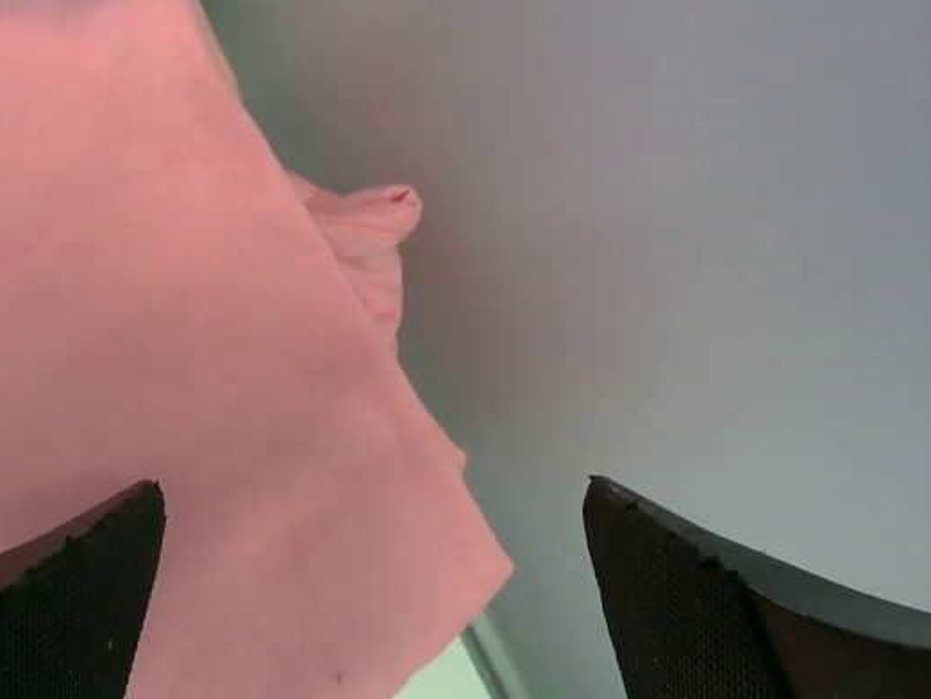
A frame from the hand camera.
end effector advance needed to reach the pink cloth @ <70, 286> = 6.5 cm
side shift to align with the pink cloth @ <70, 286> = 8.5 cm to the left
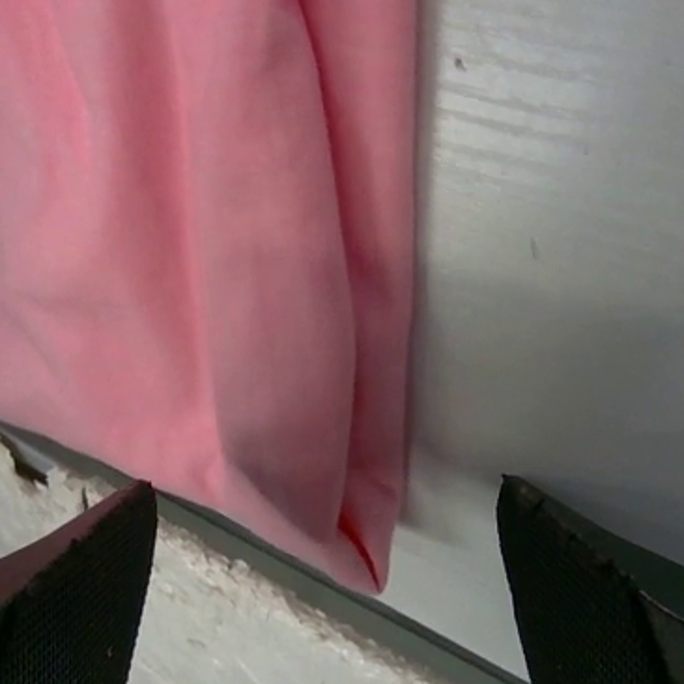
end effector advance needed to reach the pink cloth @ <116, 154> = 4.3 cm
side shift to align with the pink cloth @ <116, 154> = 4.1 cm to the left
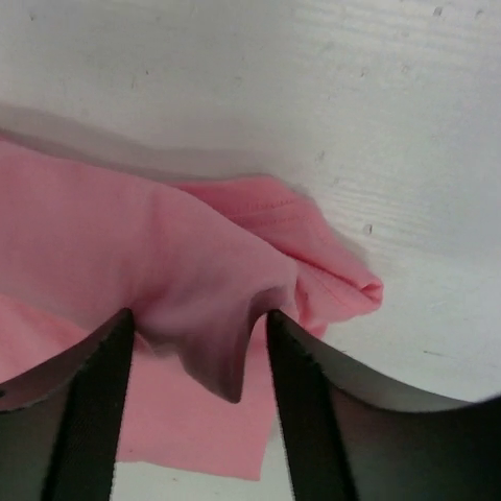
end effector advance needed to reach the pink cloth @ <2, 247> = 1.7 cm
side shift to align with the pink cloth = 7.3 cm to the left
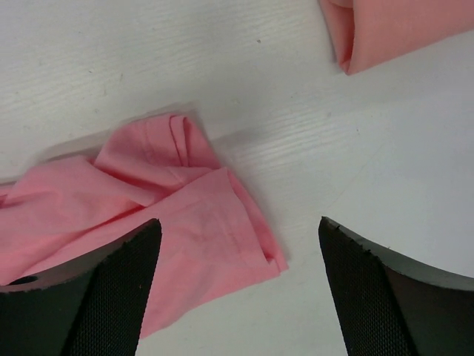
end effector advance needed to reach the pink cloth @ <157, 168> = 4.8 cm
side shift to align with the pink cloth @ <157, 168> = 5.5 cm to the left
